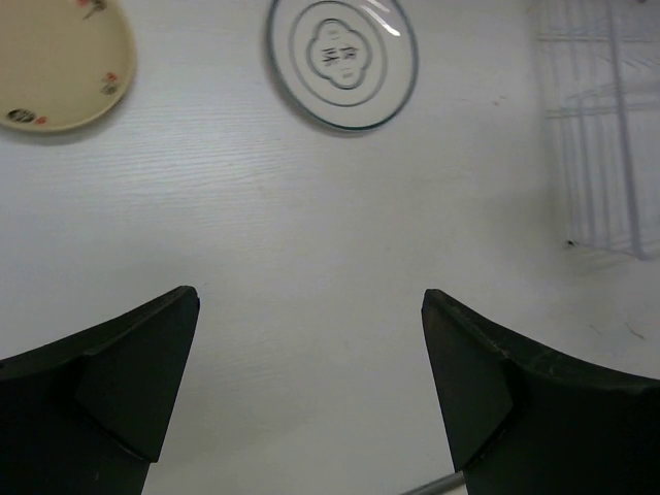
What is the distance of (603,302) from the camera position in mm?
629

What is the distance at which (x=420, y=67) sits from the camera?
0.496 m

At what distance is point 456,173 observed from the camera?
519 mm

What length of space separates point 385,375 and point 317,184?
0.789 ft

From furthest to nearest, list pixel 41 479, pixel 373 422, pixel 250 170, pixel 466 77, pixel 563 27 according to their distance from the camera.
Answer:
pixel 563 27
pixel 466 77
pixel 373 422
pixel 250 170
pixel 41 479

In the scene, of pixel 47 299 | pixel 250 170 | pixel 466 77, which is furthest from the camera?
pixel 466 77

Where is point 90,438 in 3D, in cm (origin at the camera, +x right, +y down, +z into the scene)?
(-4.9, 3.9, 8.4)

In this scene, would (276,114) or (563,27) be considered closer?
(276,114)

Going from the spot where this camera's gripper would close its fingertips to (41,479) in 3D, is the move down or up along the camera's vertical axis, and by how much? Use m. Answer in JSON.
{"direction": "down", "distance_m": 0.025}

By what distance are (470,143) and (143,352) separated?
0.512m

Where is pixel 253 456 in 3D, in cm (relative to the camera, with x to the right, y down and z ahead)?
(-7.3, 21.7, 42.7)

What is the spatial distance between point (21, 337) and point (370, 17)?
1.605 ft

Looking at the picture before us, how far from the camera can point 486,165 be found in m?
0.537

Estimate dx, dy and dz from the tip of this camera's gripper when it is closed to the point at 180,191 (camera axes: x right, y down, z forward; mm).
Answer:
(-133, -76, 246)

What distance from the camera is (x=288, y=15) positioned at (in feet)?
1.422

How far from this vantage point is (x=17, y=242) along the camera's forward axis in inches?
13.65

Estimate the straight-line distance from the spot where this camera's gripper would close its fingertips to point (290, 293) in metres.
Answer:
0.292

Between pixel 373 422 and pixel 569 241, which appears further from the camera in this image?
pixel 569 241

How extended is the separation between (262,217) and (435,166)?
23.1cm

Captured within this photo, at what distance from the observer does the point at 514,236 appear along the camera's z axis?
55.7cm

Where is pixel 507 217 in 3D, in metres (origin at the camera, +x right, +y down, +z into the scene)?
(0.254, -0.047, 0.552)

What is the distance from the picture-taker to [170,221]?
0.393m

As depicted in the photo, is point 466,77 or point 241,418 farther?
point 466,77

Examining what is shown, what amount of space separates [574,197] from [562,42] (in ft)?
0.743

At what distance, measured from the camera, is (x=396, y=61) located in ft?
1.588

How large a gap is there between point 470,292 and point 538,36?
1.240ft

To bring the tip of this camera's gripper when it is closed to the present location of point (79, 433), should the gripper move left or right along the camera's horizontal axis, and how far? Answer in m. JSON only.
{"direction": "left", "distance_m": 0.044}
